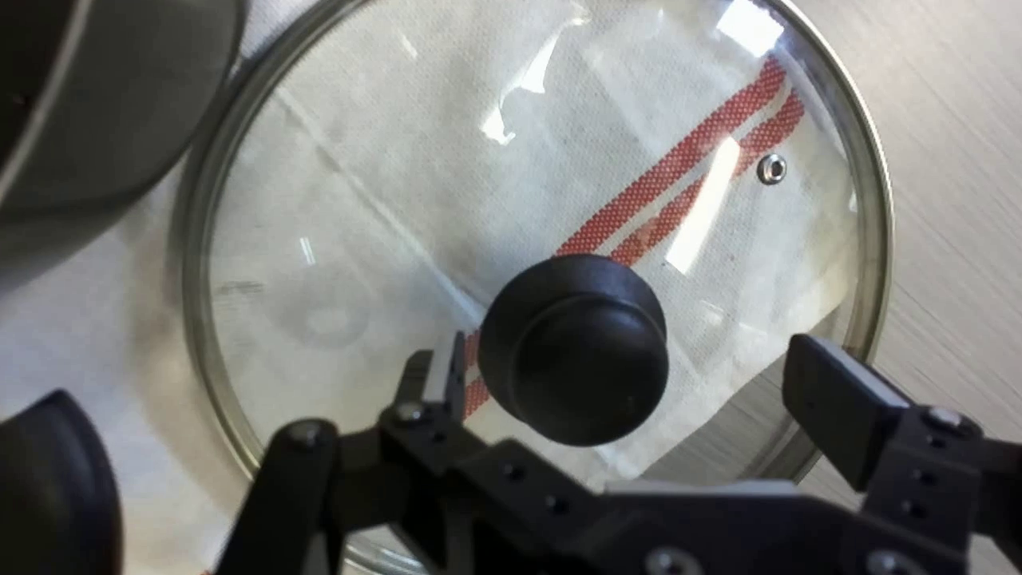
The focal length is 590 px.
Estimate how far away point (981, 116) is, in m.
0.213
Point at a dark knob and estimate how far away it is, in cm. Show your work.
Location: (572, 344)
Opposite edges: (573, 255), (573, 445)
Span in the image = 445 - 255 = 190 px
True span ≈ 5.3 cm
Distance from the camera = focal length * true span / span in the image = 590 * 5.3 / 190 = 16.5 cm
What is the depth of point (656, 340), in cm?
15.7
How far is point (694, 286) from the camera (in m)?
0.218
